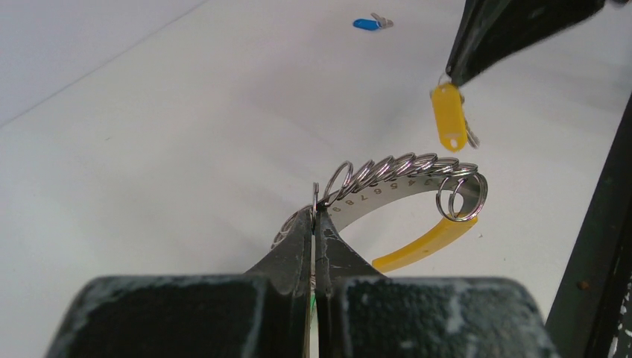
The actual length of the yellow tag at 446,95 is close to 5.0 cm.
The yellow tag at 446,95 lies at roughly 22.0 cm from the camera.
